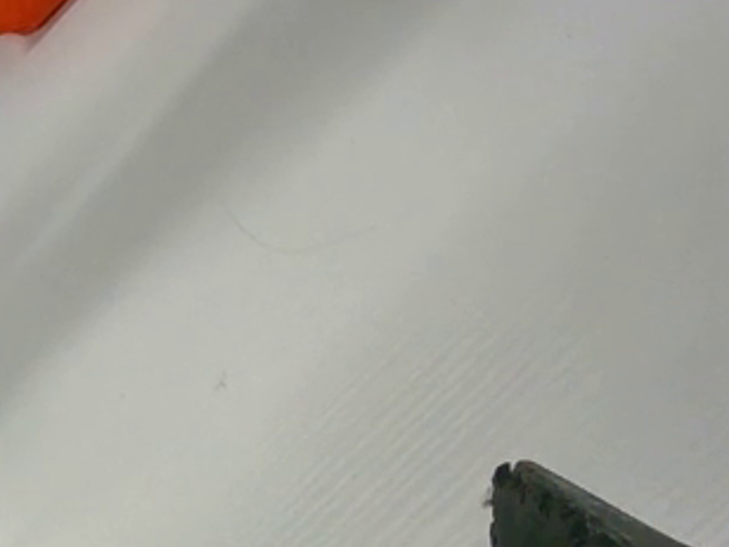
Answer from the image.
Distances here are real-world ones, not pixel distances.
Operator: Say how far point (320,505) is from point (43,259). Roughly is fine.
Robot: Roughly 0.23 meters.
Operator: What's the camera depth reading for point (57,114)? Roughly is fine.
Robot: Point (57,114) sits about 0.54 meters away.
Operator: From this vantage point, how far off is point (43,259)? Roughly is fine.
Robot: 0.49 meters.
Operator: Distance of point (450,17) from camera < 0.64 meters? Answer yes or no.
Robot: yes
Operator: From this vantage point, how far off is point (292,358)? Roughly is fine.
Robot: Somewhere near 0.37 meters.
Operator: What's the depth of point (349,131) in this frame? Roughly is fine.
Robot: 0.41 meters, roughly.
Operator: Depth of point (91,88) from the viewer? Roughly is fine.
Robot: I'd estimate 0.54 meters.
